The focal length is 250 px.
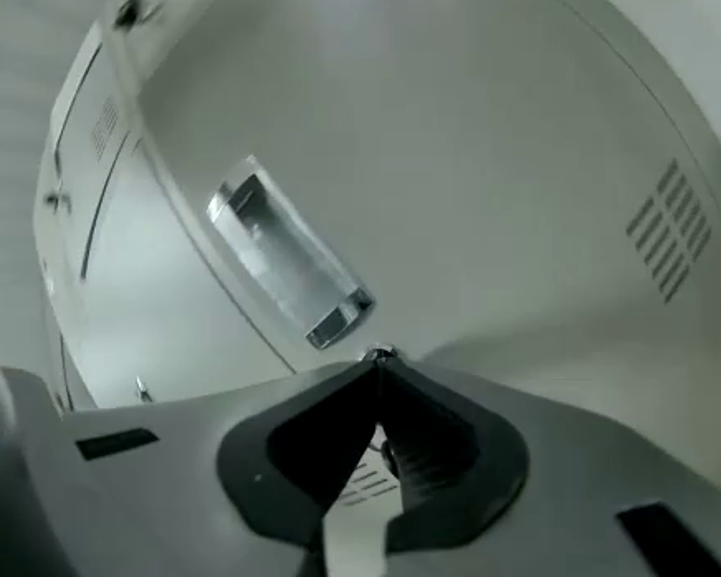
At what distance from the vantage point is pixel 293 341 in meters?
0.165

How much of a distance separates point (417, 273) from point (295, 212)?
0.253 feet

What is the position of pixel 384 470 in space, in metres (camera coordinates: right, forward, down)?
(0.016, 0.179, 0.142)

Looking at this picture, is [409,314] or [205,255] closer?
[409,314]

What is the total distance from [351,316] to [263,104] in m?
0.144

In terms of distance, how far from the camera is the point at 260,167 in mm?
138

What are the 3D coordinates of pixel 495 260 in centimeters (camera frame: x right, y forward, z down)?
(6.8, 11.7, -1.3)

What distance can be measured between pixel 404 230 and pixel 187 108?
0.640 ft

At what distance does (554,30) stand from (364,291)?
194 millimetres

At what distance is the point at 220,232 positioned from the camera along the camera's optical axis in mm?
161

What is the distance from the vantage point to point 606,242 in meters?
0.098

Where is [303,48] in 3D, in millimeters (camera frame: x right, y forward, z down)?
(-40, 112, -147)

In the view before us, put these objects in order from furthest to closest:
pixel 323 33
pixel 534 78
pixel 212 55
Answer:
pixel 212 55
pixel 323 33
pixel 534 78

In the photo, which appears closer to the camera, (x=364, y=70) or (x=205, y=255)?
(x=364, y=70)

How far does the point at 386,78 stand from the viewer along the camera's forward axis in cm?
10.5

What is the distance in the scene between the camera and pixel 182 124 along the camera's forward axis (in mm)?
150

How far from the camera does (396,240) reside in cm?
12.8

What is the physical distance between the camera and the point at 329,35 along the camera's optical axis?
4.13 inches

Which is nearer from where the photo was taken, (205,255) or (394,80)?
(394,80)

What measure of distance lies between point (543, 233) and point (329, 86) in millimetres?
145

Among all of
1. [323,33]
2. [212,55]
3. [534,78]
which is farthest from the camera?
[212,55]

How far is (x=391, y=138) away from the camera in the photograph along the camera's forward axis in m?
0.114

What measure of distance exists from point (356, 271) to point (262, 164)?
3.50 inches
